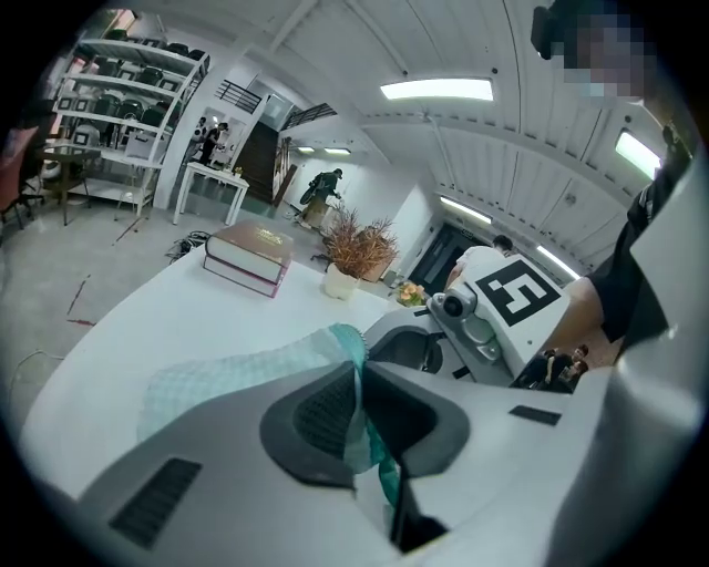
How far off is the point at (222, 357) from whoever took this picture, in m?
=> 0.17
the depth at the point at (430, 271), in m?
=> 4.99
The point at (285, 161) is how far from the camera, in m?
=> 4.10
